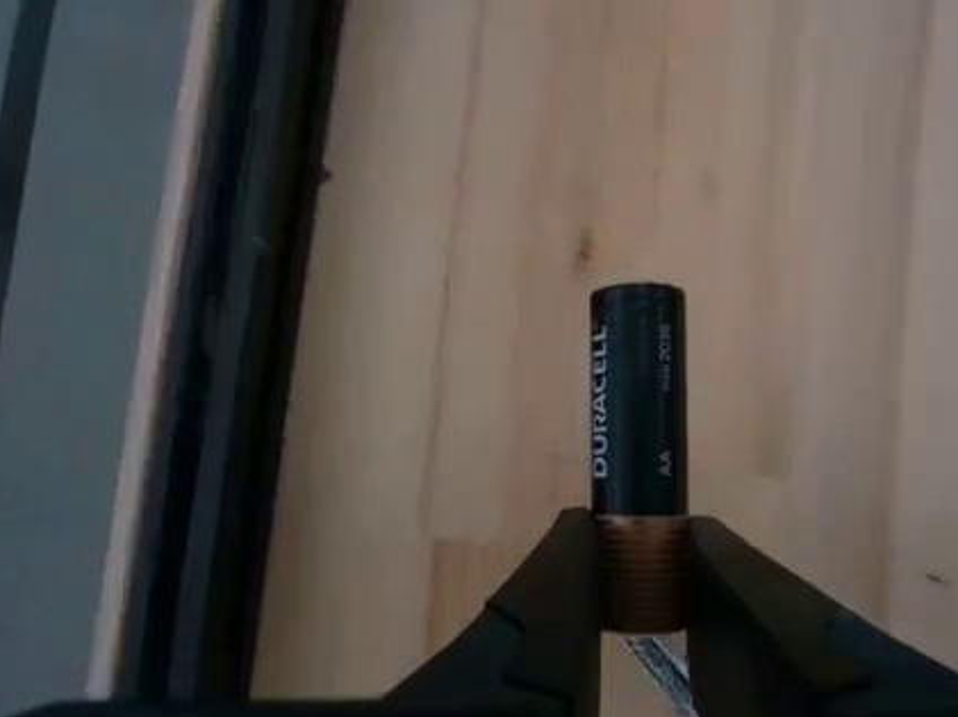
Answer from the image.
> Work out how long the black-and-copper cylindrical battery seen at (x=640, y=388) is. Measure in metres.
approximately 0.046 meters
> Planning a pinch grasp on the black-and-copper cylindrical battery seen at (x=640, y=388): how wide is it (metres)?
approximately 0.013 meters
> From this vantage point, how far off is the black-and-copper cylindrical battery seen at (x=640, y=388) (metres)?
approximately 0.099 meters
